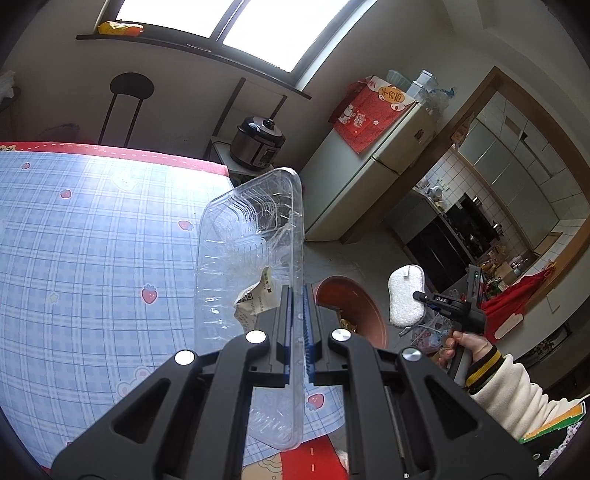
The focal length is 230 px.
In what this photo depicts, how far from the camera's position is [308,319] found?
3.77 inches

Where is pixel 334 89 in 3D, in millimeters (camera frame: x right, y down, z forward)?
(292, -1097, 1426)

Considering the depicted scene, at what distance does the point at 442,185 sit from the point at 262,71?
10.382 feet

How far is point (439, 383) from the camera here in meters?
0.05

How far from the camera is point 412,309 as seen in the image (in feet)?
1.37

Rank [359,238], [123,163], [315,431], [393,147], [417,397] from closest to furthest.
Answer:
[417,397]
[315,431]
[123,163]
[393,147]
[359,238]

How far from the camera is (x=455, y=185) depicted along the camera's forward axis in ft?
9.42

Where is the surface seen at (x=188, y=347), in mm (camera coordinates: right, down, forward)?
(-148, 153, 263)

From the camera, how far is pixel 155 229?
35.2 centimetres

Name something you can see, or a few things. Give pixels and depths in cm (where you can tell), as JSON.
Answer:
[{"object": "sponge", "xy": [405, 295], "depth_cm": 44.2}, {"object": "bin", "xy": [353, 295], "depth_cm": 63.2}, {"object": "table", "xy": [92, 258]}, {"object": "stool", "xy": [131, 85], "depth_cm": 64.7}, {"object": "clear plastic container", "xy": [250, 266]}]

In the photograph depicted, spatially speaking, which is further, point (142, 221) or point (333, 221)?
point (333, 221)

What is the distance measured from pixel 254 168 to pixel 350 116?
0.81 m

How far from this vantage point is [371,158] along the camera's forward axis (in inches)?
53.83

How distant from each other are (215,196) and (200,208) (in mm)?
60

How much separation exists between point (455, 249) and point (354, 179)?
2.12 meters

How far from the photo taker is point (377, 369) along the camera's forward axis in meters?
0.06

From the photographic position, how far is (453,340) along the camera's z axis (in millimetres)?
294

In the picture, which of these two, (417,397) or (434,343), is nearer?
(417,397)
